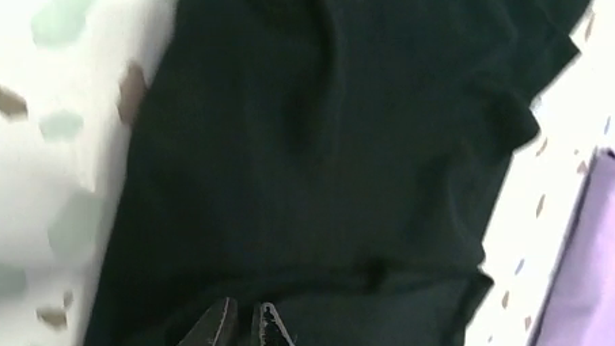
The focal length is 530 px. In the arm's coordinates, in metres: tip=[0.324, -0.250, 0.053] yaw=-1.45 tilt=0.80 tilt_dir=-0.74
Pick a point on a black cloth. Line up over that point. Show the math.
Black cloth: pixel (336, 117)
Going straight down, the gripper lands at: (174, 264)
Error right in the image ~ 0.069 m
Error up in the image ~ 0.043 m
Image right, in the arm's axes = (cos(yaw), sin(yaw)) = (cos(-1.45), sin(-1.45)) = (0.121, -0.993)
Image up, in the arm's axes = (-sin(yaw), cos(yaw)) = (0.993, 0.121)
Move = error right * image right + error up * image up = 0.069 * (0.121, -0.993) + 0.043 * (0.993, 0.121) = (0.051, -0.063) m
Target = tip + move = (0.324, -0.250) + (0.051, -0.063) = (0.375, -0.313) m
Length of the move = sqrt(0.051**2 + (-0.063)**2) = 0.081 m
Lined up to begin with (within 0.02 m)? 0.081 >= 0.02, so no
